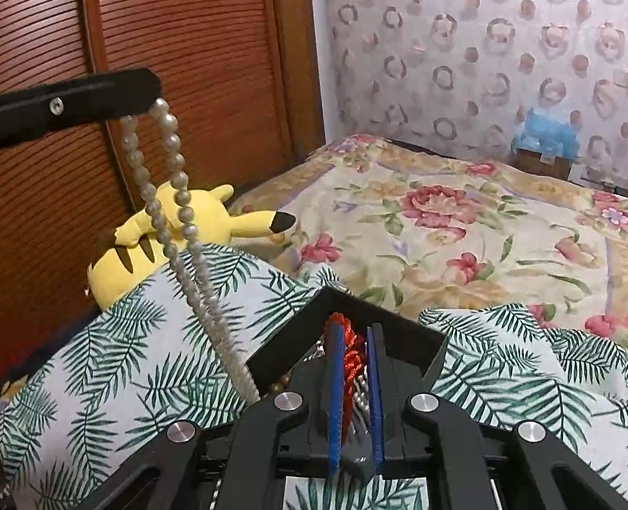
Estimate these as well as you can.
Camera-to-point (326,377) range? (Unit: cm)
About 9.3 cm.

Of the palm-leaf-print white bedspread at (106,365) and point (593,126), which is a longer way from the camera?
Point (593,126).

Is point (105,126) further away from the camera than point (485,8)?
No.

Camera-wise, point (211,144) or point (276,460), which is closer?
Point (276,460).

